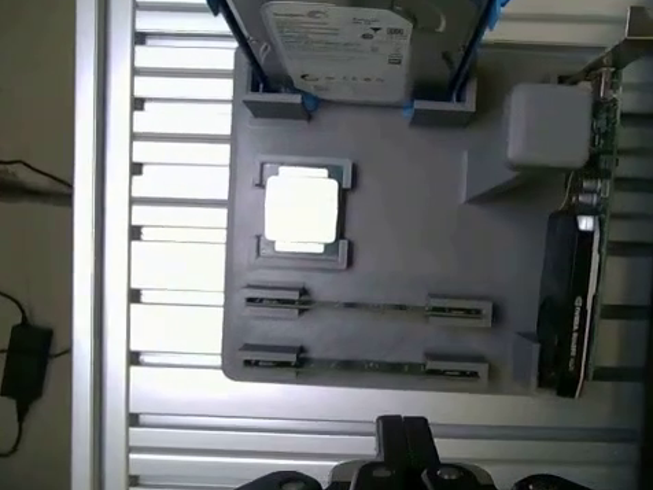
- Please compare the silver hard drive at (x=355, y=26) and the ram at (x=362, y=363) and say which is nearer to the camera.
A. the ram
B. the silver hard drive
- B
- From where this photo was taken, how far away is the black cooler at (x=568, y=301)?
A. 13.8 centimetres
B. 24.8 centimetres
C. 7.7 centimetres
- B
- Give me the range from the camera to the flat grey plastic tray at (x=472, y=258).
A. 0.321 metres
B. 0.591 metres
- A
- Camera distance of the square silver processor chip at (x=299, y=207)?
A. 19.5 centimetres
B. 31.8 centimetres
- B
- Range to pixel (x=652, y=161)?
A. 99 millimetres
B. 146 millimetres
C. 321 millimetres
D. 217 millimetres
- C
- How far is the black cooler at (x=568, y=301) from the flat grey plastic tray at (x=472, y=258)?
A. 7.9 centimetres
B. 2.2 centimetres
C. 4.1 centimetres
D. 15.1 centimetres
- A
